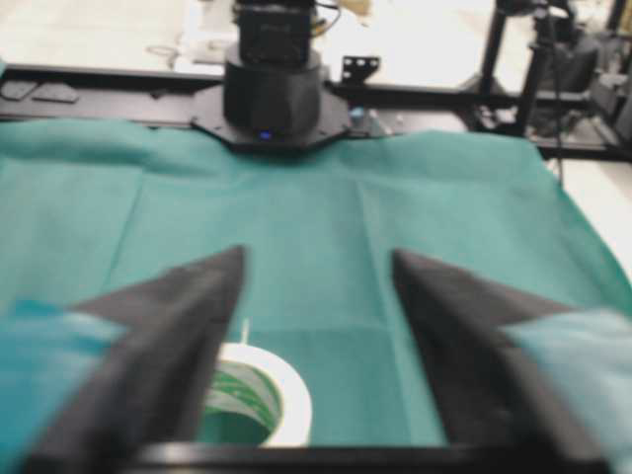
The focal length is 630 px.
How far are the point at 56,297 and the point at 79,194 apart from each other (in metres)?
0.17

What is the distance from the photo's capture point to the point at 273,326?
1.747ft

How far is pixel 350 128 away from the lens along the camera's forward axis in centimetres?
83.6

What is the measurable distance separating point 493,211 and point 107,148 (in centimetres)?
45.7

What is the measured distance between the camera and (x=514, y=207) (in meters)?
0.73

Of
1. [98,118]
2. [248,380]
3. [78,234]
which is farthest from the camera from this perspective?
[98,118]

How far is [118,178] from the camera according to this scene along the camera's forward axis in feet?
2.35

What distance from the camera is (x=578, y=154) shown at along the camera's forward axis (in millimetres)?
880

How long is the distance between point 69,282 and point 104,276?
30mm

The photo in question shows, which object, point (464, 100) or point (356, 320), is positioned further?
point (464, 100)

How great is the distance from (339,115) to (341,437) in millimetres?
517

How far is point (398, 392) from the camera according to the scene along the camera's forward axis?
486 mm

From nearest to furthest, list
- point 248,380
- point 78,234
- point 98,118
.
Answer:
point 248,380
point 78,234
point 98,118

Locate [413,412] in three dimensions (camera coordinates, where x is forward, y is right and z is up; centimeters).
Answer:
(47.0, 8.0, -13.5)

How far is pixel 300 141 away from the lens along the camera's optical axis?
2.583ft

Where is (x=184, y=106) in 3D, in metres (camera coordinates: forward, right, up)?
(0.901, -0.173, 0.178)

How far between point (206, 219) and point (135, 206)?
0.08 meters

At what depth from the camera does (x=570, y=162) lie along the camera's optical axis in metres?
0.88

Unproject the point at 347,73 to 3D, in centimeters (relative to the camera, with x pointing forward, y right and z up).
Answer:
(98.0, 6.4, 24.5)

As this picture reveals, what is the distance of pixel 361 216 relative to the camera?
0.69m

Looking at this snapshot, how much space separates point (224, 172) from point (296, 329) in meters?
0.28

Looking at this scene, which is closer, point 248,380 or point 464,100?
point 248,380

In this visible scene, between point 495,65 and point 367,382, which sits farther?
point 495,65
